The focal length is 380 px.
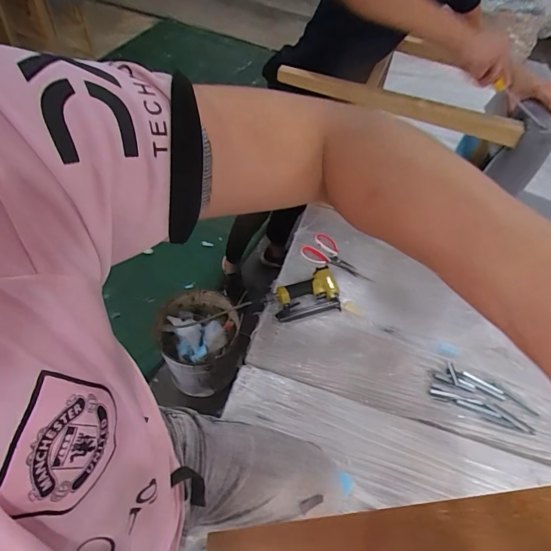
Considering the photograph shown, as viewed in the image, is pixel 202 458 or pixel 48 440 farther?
pixel 202 458

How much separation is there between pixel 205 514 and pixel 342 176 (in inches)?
23.09

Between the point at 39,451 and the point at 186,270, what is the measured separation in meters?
1.68

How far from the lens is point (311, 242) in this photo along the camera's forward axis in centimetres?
118.0

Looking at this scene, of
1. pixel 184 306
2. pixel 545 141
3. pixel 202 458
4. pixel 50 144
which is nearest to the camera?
pixel 50 144

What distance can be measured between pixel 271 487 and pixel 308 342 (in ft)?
1.34

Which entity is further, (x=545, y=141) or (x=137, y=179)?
(x=545, y=141)

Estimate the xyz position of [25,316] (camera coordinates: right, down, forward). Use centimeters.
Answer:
(-12.0, 2.0, 18.2)

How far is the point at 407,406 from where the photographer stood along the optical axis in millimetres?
898

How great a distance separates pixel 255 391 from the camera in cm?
89.2

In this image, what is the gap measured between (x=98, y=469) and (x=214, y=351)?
3.683 ft

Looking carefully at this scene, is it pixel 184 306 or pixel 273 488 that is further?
pixel 184 306

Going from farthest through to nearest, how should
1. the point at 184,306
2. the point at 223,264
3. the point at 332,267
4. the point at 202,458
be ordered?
the point at 223,264 > the point at 184,306 > the point at 332,267 > the point at 202,458

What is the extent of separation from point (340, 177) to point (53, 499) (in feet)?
0.81

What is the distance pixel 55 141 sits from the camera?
16.9cm

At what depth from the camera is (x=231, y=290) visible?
1.67 metres

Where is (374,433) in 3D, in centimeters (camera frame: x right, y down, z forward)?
(22.1, 35.2, 84.1)

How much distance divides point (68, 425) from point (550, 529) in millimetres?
259

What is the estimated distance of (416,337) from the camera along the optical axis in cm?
99.7

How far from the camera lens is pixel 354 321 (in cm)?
102.2

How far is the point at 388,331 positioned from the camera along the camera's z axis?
1008 mm

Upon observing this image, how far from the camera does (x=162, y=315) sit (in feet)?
4.34

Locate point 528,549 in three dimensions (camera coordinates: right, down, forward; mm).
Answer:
(136, 147, 203)
